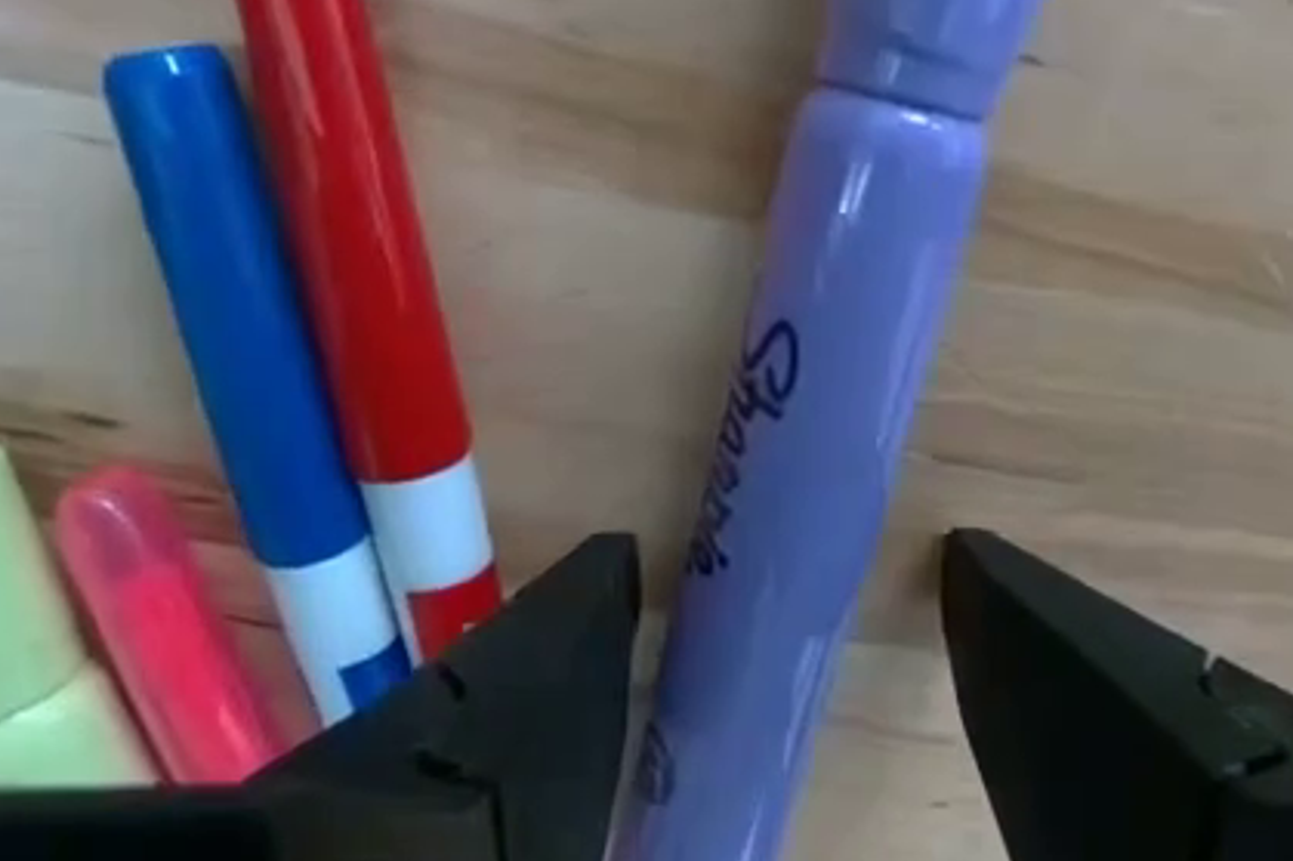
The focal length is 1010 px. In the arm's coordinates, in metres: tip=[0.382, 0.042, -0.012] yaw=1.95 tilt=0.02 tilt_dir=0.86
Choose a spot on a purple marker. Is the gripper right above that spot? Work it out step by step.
Purple marker: pixel (779, 464)
Spot straight below the gripper: (794, 569)
Gap right in the picture: about -0.003 m
Gap up in the picture: about 0.019 m
Picture right, in the arm's axes = (cos(yaw), sin(yaw)) = (cos(1.95), sin(1.95)) = (-0.370, 0.929)
Picture up, in the arm's axes = (-sin(yaw), cos(yaw)) = (-0.929, -0.370)
Move = gap right * picture right + gap up * picture up = -0.003 * (-0.370, 0.929) + 0.019 * (-0.929, -0.370) = (-0.017, -0.010) m
Target = tip + move = (0.382, 0.042) + (-0.017, -0.010) = (0.365, 0.032) m
Length of the move = sqrt((-0.017)^2 + (-0.010)^2) = 0.01972 m
Lined up (within 0.02 m)? 0.01972 < 0.02, so yes
